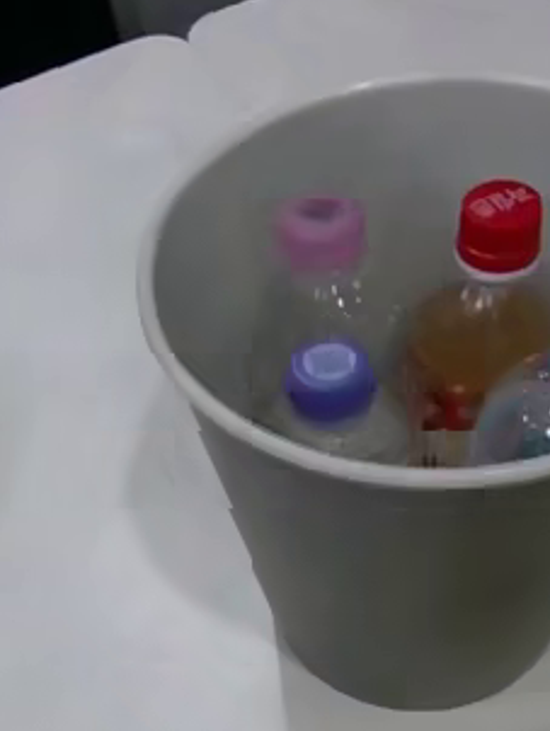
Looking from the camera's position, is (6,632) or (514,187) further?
(6,632)

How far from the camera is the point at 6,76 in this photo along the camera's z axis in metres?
1.43

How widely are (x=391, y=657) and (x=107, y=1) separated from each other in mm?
1257

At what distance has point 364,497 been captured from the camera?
0.29 metres

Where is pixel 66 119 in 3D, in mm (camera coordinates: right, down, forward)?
(-180, -209, 847)

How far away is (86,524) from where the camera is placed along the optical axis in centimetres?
55.4

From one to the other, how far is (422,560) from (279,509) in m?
0.05

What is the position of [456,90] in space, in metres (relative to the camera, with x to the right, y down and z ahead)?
(0.072, -0.109, 0.411)

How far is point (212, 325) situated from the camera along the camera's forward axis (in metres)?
0.39

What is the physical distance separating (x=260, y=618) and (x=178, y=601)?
0.155 feet

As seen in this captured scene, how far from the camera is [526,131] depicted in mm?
412

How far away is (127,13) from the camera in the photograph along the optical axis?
1469 mm

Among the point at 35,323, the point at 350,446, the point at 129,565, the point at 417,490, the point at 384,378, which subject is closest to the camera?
the point at 417,490

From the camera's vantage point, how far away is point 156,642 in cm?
49.5

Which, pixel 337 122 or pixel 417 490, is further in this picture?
pixel 337 122

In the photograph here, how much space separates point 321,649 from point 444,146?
228 mm

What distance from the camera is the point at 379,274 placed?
461mm

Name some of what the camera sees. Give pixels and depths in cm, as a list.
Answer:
- gray bin [432,579]: 33.2 cm
- purple cap [330,376]: 33.6 cm
